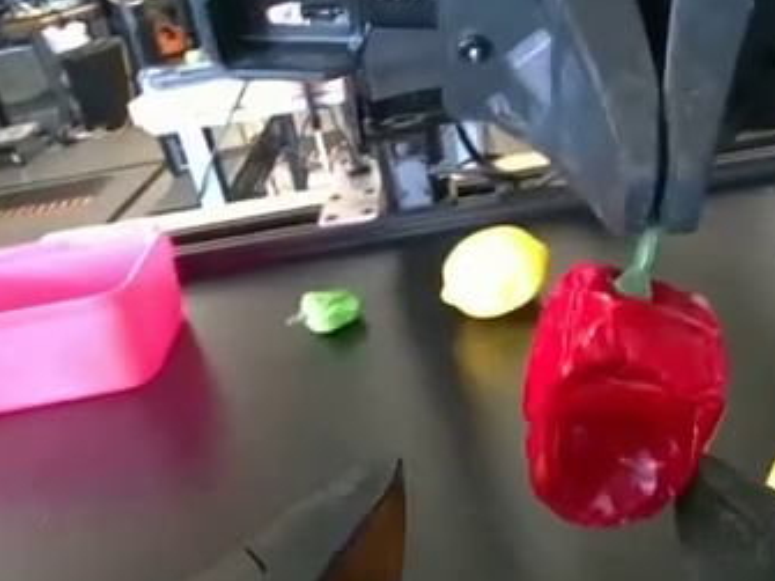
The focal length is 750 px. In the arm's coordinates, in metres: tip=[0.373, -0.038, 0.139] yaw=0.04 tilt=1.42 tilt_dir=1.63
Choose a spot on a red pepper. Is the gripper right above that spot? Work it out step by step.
Red pepper: at (628, 394)
Spot straight below the gripper: (550, 494)
Error right in the image ≈ 0.011 m
Error up in the image ≈ -0.005 m, ignoring height (the point only appears above the landing spot because of the viewpoint)
Image right, in the arm's axes = (cos(yaw), sin(yaw)) = (cos(0.04), sin(0.04)) = (0.999, 0.040)
Image up, in the arm's axes = (-sin(yaw), cos(yaw)) = (-0.040, 0.999)
Move = error right · image right + error up · image up = 0.011 · (0.999, 0.040) + (-0.005) · (-0.040, 0.999) = (0.011, -0.005) m
New position = tip + move = (0.373, -0.038) + (0.011, -0.005) = (0.384, -0.043) m
Distance to move = √(0.011² + (-0.005)²) = 0.012 m
Lined up (within 0.02 m)? 0.012 < 0.02, so yes
